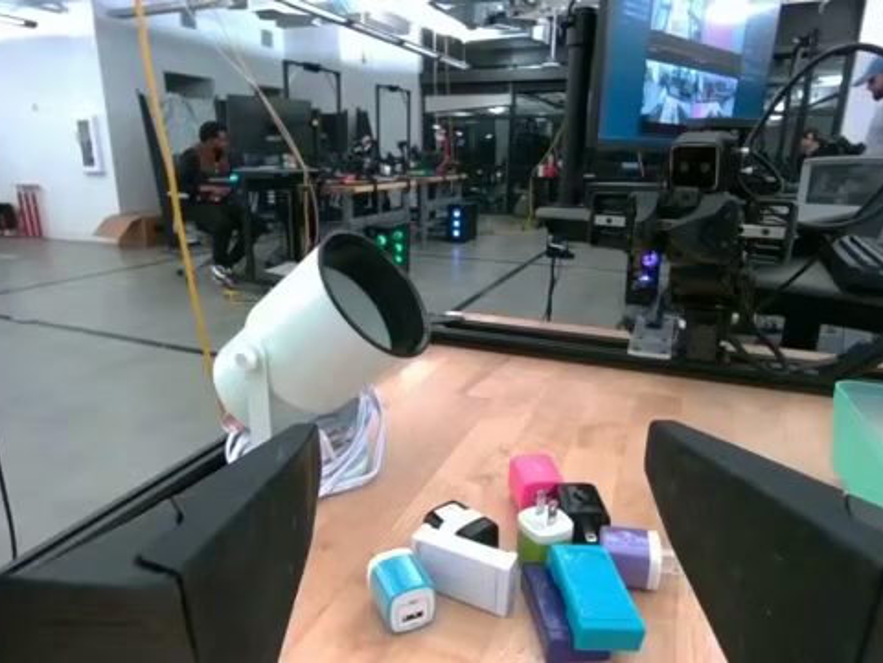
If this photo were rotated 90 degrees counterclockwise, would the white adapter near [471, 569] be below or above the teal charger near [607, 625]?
below
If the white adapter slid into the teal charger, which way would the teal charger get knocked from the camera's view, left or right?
right
